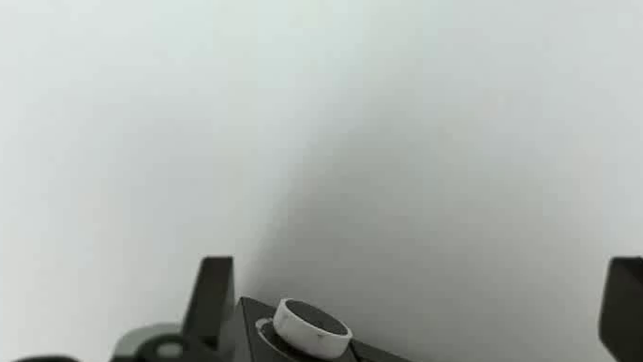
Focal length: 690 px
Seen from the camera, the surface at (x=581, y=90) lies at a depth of 0.481 m.
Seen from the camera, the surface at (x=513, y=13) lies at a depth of 0.465 m.
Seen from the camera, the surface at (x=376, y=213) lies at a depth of 0.460 m.
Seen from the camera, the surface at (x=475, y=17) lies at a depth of 0.460 m.
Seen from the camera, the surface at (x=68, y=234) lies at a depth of 0.420 m.
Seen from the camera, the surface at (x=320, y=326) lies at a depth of 0.359 m.
